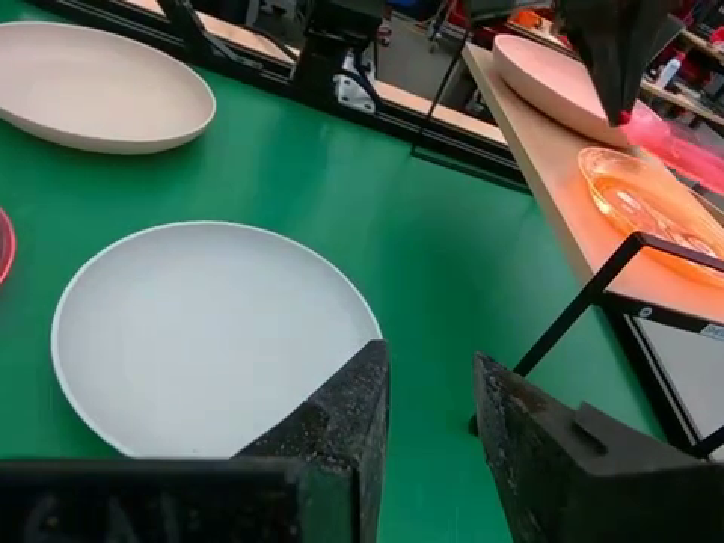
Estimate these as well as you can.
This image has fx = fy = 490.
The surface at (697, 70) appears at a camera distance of 323.3 cm.
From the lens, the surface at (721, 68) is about 315.0 cm away.
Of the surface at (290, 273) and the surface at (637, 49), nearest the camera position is the surface at (637, 49).
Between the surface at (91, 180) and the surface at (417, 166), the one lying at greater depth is the surface at (417, 166).
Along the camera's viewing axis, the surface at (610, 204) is 32.0 cm out.
